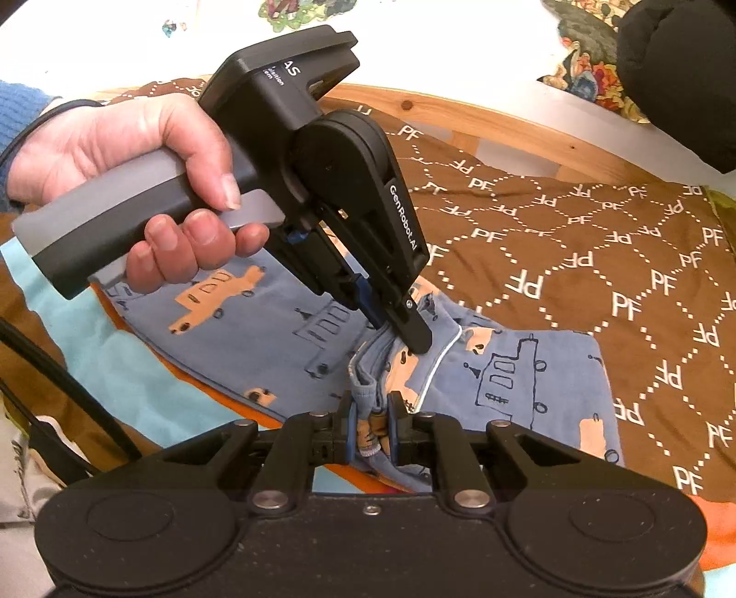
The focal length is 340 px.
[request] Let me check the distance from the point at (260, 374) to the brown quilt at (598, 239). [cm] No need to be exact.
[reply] 36 centimeters
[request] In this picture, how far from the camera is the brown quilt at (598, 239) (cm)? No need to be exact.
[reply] 31 centimeters
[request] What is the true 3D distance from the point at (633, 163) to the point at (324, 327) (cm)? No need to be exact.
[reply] 57 centimeters
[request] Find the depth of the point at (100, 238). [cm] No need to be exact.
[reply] 10 centimeters
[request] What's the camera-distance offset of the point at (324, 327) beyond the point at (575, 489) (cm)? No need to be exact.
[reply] 19 centimeters
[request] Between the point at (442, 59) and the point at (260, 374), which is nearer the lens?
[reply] the point at (260, 374)
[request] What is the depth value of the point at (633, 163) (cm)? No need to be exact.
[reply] 41 centimeters
